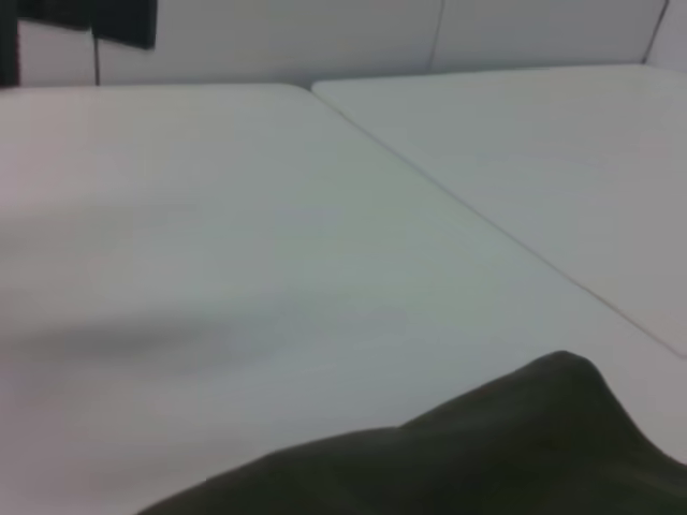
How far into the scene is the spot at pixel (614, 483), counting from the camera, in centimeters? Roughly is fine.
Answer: 27 centimeters from the camera.
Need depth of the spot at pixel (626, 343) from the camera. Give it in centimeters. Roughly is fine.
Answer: Roughly 36 centimeters from the viewpoint.
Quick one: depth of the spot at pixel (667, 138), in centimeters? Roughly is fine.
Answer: Around 70 centimeters.
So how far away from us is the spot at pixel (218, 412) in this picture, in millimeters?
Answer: I'd estimate 283 millimeters.
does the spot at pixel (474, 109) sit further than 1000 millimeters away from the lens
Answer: No.
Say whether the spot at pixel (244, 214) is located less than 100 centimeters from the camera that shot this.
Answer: Yes.
